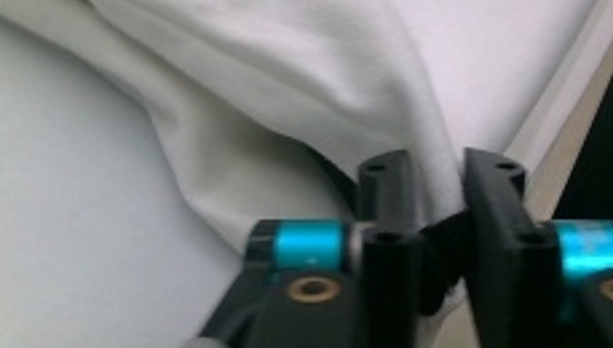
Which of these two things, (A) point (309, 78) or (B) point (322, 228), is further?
(A) point (309, 78)

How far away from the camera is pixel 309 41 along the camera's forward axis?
121 mm

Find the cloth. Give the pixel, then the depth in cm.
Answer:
(260,22), 12.4 cm

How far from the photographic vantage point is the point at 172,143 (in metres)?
0.122

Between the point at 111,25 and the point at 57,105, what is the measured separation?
0.080 feet

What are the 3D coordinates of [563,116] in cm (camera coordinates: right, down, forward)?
(7.7, -1.7, 16.6)

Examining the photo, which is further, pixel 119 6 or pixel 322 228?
pixel 119 6

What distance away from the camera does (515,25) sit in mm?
178

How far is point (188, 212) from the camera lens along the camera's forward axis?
0.391ft

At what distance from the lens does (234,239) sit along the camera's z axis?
0.364 feet

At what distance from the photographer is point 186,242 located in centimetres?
12.0

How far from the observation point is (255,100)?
0.121 metres

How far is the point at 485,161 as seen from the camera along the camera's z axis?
9.8 centimetres

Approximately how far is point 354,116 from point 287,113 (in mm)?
14

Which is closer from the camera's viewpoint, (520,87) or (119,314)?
(119,314)

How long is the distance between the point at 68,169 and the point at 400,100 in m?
0.076

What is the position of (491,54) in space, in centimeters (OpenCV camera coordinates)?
(5.5, -3.6, 16.9)

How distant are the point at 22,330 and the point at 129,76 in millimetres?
58
